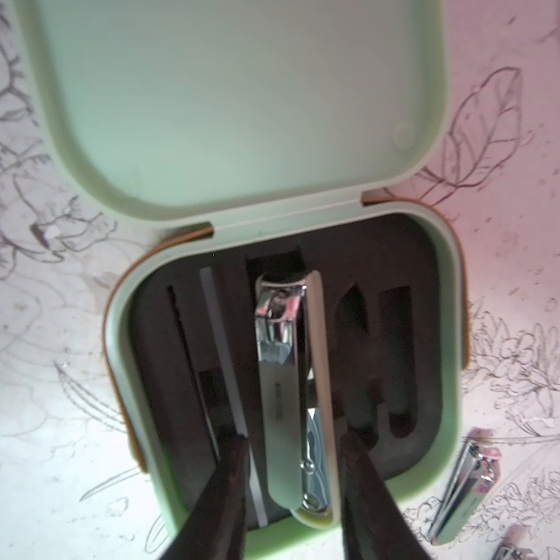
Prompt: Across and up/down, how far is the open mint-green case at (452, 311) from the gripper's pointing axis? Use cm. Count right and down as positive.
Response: (5.5, -2.7)

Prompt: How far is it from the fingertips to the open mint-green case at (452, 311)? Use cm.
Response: 6.9

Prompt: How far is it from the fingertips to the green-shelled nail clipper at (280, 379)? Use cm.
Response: 2.2

